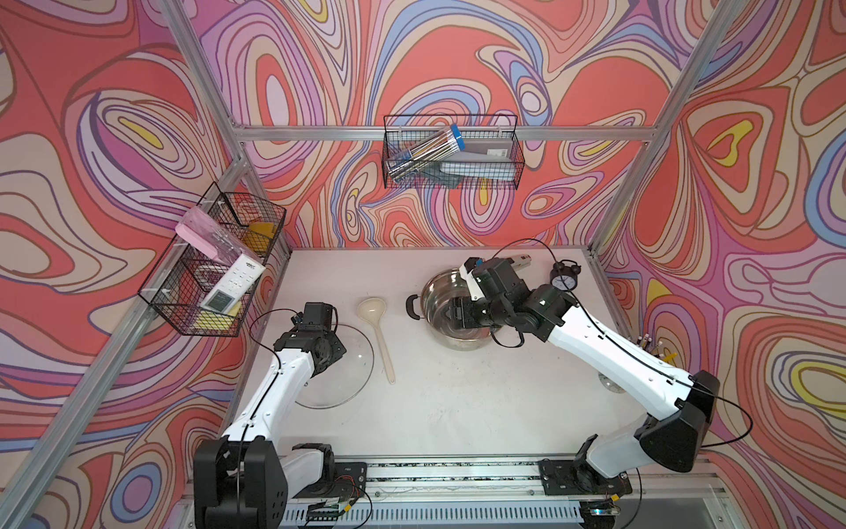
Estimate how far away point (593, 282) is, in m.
1.13
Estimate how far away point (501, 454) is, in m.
0.79
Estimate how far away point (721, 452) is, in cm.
74.1
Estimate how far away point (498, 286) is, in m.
0.56
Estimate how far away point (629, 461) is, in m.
0.55
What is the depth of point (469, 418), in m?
0.84
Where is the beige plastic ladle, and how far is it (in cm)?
(388, 366), 92.2 cm
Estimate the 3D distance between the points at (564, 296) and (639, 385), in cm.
15.6
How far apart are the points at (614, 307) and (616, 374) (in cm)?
73.4
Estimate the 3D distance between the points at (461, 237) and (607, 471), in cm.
84.1
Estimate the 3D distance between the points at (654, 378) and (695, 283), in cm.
53.0
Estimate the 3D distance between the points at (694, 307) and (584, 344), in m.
0.54
